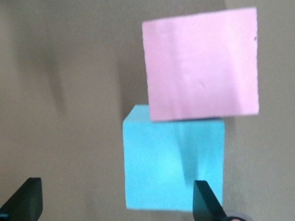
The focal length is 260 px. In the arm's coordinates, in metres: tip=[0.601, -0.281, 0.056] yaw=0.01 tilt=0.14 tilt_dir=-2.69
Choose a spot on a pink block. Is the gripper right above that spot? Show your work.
Pink block: at (200, 64)
Spot straight below the gripper: (131, 157)
Gap right in the picture ≈ 0.050 m
Gap up in the picture ≈ 0.082 m
Picture right, in the arm's axes = (cos(yaw), sin(yaw)) = (cos(0.01), sin(0.01)) = (1.000, 0.010)
Picture up, in the arm's axes = (-sin(yaw), cos(yaw)) = (-0.010, 1.000)
Move = gap right * picture right + gap up * picture up = 0.050 * (1.000, 0.010) + 0.082 * (-0.010, 1.000) = (0.049, 0.083) m
Target = tip + move = (0.601, -0.281) + (0.049, 0.083) = (0.650, -0.198) m
Length of the move = sqrt(0.049^2 + 0.083^2) = 0.096 m
Lined up (within 0.02 m)? 0.096 >= 0.02, so no
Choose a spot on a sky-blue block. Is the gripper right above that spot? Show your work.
Sky-blue block: at (173, 163)
Spot straight below the gripper: (131, 157)
Gap right in the picture ≈ 0.035 m
Gap up in the picture ≈ 0.021 m (as if seen from straight overhead; perspective puts the point's pixel below the landing spot)
Picture right, in the arm's axes = (cos(yaw), sin(yaw)) = (cos(0.01), sin(0.01)) = (1.000, 0.010)
Picture up, in the arm's axes = (-sin(yaw), cos(yaw)) = (-0.010, 1.000)
Move = gap right * picture right + gap up * picture up = 0.035 * (1.000, 0.010) + 0.021 * (-0.010, 1.000) = (0.035, 0.021) m
Target = tip + move = (0.601, -0.281) + (0.035, 0.021) = (0.636, -0.260) m
Length of the move = sqrt(0.035^2 + 0.021^2) = 0.041 m
Lined up (within 0.02 m)? 0.041 >= 0.02, so no
